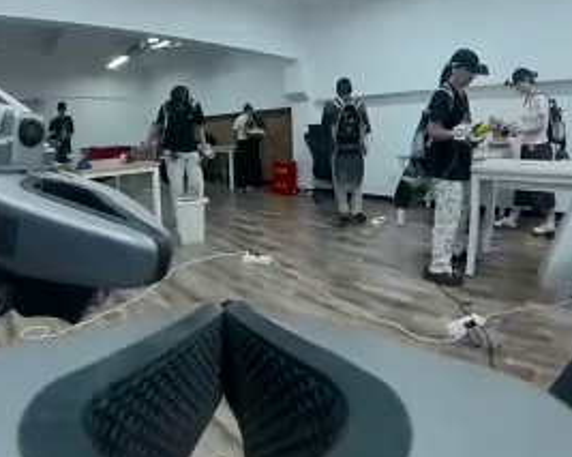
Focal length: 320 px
How far away does the white table at column 525, row 172 sit from the point where this was shot? In metres, please.
Answer: Approximately 1.88 m
How far from the camera would you say the surface at column 5, row 292 is? In metres, please.
Answer: Approximately 0.14 m
Tell me the distance between the camera and the surface at column 296, row 74. In metres, please.
Answer: Approximately 4.78 m
What's the z-distance of the surface at column 140, row 121 from the camera? In metres, please.
Answer: Approximately 5.17 m
